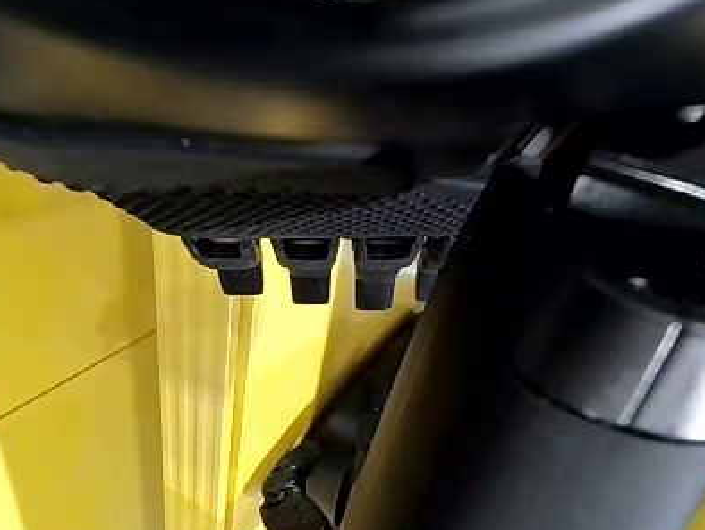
sensor-to-point at (603, 419) distance - 5 centimetres
the point at (58, 324) ↔ the point at (314, 287) distance - 64 centimetres
the point at (314, 287) depth from viewpoint - 16 centimetres
the point at (643, 480) z distance from camera - 6 centimetres
depth reading for the point at (58, 324) - 69 centimetres
lens-to-point at (333, 226) distance - 10 centimetres
depth of the point at (677, 308) - 5 centimetres
the point at (185, 219) distance from lens - 10 centimetres
